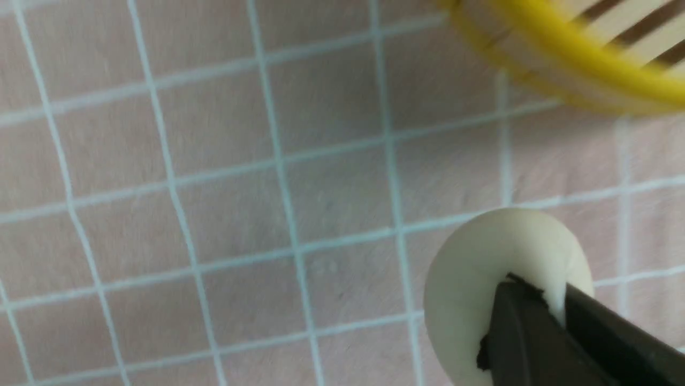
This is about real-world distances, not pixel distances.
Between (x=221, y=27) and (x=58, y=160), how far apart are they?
0.305 ft

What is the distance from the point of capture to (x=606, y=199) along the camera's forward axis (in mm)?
213

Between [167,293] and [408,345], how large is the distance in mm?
115

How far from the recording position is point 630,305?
0.736ft

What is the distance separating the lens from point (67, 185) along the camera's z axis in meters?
0.214

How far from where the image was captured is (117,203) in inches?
8.48

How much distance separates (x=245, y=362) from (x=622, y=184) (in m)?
0.188

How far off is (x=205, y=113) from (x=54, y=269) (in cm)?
10.3

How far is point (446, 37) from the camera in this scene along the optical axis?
7.66 inches

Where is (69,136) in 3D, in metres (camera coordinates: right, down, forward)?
(-0.119, -0.027, 0.209)

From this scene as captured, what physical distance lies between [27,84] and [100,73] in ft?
0.106

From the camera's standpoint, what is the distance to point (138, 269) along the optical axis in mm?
222

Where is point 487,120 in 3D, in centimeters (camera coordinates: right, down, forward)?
(5.9, -3.3, 20.3)

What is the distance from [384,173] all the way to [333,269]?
0.163ft

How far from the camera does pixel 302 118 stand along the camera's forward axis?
0.670 feet

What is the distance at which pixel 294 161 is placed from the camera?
8.22 inches

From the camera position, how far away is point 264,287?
22.3 centimetres

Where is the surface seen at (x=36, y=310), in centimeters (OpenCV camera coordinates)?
(-14.5, 5.2, 22.7)
